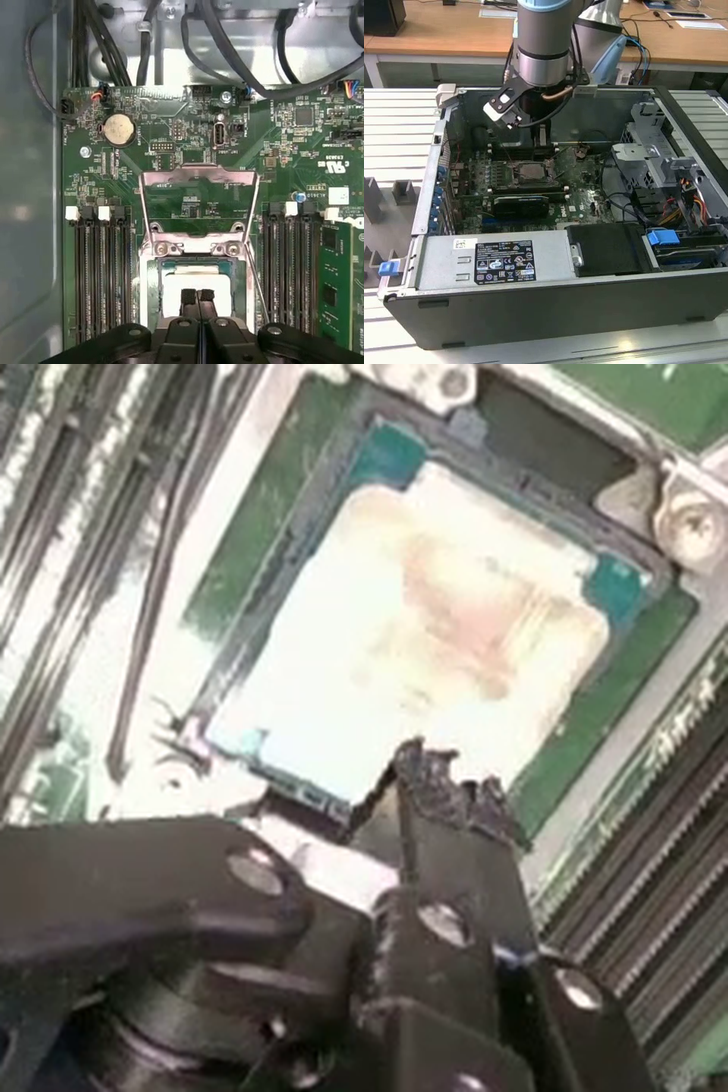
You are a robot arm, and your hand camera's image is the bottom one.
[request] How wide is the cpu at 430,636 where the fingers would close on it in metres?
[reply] 0.043 m
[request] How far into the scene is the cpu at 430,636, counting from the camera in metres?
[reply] 0.177 m
